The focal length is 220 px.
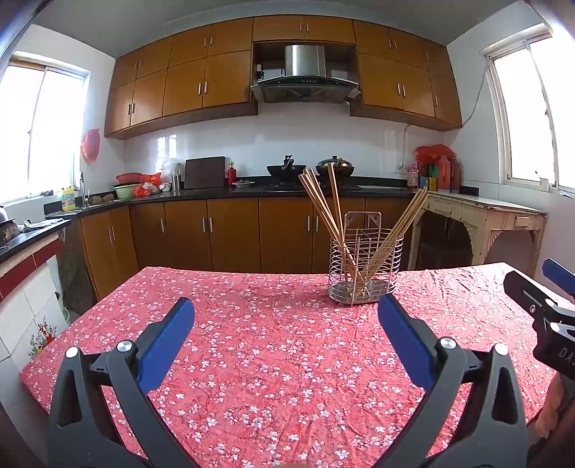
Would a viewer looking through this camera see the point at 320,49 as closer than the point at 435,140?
Yes

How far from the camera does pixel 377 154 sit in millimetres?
1961

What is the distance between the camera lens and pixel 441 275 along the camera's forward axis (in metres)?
0.501

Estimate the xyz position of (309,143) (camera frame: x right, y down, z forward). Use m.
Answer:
(0.216, -0.851, 1.957)

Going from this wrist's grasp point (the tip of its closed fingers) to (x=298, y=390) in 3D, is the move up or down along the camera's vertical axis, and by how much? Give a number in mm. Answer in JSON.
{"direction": "down", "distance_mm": 154}

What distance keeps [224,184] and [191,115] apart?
0.739 metres

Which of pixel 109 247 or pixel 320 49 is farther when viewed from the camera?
pixel 320 49

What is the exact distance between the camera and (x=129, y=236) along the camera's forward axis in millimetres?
1564

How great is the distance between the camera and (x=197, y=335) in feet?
1.019

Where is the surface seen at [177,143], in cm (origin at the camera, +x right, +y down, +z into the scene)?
(-113.7, -93.5, 197.4)

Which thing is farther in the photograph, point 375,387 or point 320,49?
point 320,49

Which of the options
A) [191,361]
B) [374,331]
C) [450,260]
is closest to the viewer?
[191,361]

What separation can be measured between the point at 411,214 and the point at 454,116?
2078mm

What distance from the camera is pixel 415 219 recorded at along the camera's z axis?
1.460m

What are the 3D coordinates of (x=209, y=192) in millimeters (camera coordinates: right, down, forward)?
(-581, -307, 1573)

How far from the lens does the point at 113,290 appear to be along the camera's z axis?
1308 mm

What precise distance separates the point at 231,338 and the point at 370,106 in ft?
6.277

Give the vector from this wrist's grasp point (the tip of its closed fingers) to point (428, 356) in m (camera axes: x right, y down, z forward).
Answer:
(0.052, 0.010, -0.071)

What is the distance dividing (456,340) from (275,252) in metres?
1.413

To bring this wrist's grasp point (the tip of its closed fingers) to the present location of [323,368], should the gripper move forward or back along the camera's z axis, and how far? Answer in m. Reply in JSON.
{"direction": "forward", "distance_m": 0.124}

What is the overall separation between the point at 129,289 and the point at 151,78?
2.130m

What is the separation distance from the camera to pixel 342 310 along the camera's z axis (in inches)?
15.35

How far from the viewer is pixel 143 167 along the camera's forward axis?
2026 millimetres

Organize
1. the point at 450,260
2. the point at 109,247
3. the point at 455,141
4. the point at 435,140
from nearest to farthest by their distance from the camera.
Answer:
1. the point at 450,260
2. the point at 109,247
3. the point at 455,141
4. the point at 435,140

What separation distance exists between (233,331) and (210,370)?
93mm

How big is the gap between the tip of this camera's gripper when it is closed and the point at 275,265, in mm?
1533

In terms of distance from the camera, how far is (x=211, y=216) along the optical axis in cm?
155.1
